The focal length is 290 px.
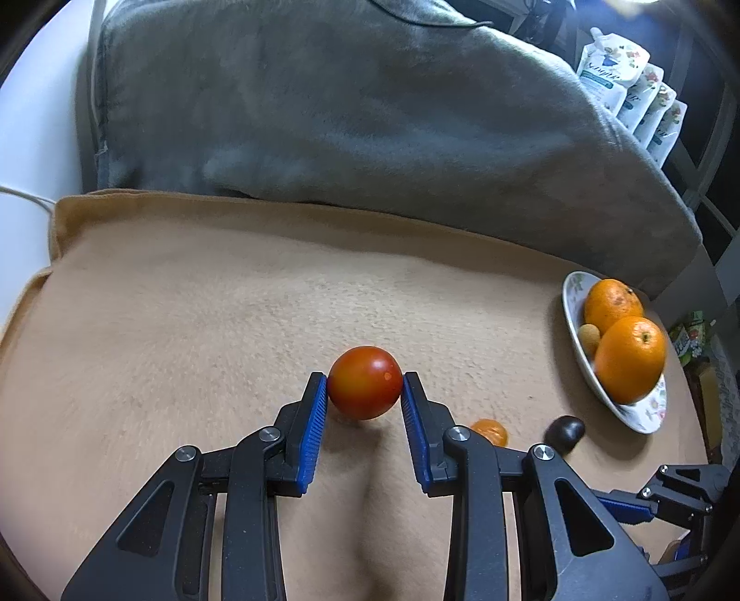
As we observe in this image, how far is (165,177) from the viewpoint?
172 mm

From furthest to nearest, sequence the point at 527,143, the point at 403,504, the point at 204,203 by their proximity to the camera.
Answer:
the point at 204,203 > the point at 527,143 > the point at 403,504

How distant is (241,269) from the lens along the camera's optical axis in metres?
0.17

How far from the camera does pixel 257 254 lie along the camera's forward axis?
179mm

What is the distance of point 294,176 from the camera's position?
0.18 meters

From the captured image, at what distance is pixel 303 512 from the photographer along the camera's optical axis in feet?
0.32

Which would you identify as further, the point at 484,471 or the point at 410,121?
the point at 410,121

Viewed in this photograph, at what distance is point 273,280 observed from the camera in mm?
169

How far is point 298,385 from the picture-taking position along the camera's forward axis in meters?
0.14

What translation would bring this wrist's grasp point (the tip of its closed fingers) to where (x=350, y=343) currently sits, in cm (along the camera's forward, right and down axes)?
(2.6, -0.8, -1.4)

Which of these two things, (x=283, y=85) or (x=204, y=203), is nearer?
(x=283, y=85)

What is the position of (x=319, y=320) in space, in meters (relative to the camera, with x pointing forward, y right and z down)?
(0.161, -0.025, 0.008)

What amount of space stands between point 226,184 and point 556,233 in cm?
29.2

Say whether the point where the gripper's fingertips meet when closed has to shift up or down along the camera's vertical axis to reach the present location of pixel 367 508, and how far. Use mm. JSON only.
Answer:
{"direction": "down", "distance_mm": 56}

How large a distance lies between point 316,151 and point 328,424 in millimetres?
162

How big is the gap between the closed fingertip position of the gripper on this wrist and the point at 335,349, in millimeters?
29

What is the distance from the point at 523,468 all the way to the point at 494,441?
0.06m

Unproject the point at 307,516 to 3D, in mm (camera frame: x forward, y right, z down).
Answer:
(97, -25, 91)

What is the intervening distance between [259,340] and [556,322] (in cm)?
23.8

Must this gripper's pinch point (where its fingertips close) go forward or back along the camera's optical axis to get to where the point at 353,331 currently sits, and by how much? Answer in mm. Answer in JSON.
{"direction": "forward", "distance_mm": 31}

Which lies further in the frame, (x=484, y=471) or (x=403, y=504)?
(x=403, y=504)

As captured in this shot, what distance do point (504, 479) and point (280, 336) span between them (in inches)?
4.94

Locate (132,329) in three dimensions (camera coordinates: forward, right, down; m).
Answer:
(0.124, -0.134, 0.013)

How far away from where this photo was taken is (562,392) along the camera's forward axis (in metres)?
0.17

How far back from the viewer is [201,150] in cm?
16.6

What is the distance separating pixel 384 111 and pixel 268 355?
161 mm

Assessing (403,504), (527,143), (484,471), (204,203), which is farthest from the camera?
(204,203)
